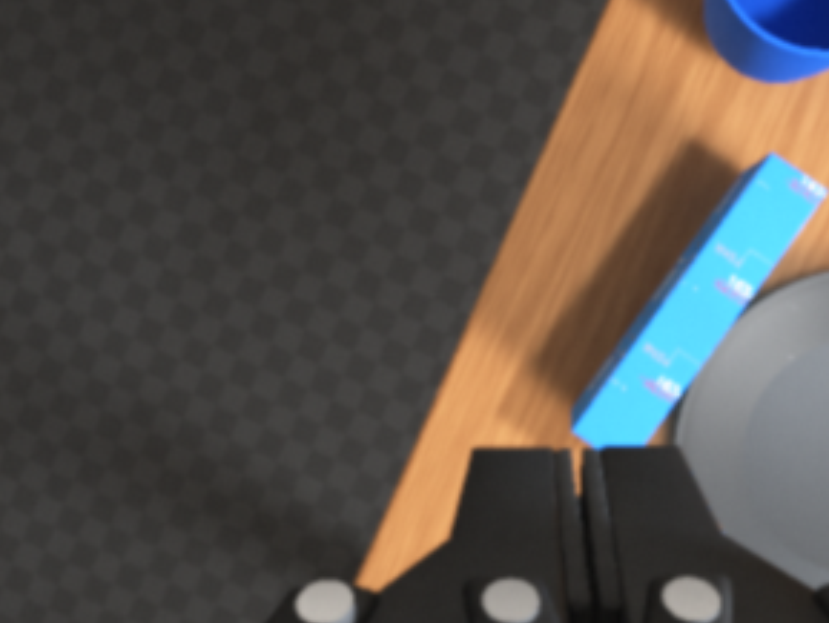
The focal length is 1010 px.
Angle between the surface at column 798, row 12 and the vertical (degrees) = 90
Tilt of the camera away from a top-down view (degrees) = 9
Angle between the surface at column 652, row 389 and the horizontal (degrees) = 0
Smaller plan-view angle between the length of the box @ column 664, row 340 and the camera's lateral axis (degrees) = 55
